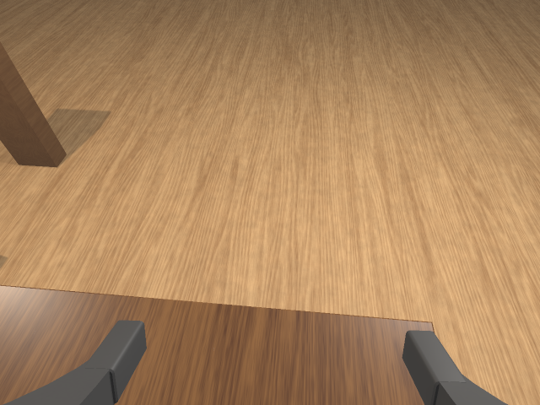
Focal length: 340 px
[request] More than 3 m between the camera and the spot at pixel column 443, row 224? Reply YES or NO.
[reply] NO
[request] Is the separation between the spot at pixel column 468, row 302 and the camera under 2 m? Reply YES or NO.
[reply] YES
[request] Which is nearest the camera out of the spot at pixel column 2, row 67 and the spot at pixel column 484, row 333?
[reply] The spot at pixel column 484, row 333
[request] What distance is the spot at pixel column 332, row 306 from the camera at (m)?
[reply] About 1.33 m
